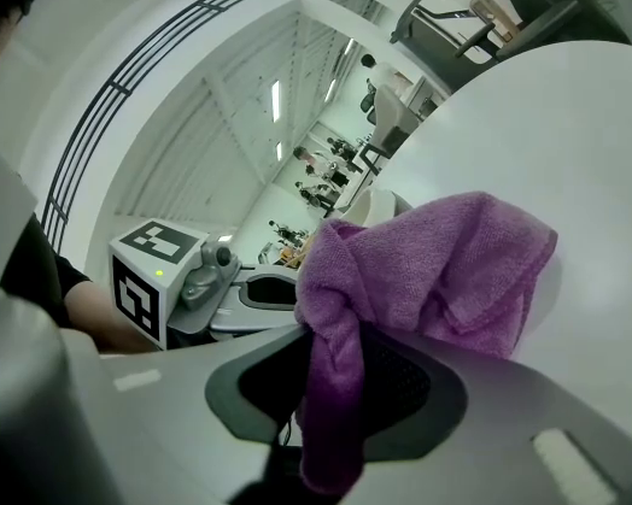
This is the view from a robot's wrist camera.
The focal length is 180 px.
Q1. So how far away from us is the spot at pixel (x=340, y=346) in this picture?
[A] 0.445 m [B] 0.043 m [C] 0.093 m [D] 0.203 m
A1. [C]

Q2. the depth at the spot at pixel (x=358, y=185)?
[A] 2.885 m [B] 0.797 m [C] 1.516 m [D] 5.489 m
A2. [C]

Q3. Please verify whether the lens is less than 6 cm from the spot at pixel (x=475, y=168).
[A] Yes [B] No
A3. [B]

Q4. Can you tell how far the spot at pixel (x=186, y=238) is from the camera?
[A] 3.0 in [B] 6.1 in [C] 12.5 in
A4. [B]

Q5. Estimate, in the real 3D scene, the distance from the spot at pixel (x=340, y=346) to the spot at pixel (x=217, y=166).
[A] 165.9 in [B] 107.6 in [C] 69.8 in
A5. [A]

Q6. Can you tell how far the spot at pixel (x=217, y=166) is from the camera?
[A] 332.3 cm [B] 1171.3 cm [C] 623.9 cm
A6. [A]

